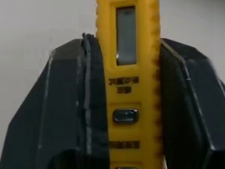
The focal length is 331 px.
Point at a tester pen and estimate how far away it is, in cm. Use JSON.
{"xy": [127, 35], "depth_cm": 8.5}
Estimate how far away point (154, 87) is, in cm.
8.1
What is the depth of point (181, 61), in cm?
7.1
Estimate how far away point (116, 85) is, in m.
0.082
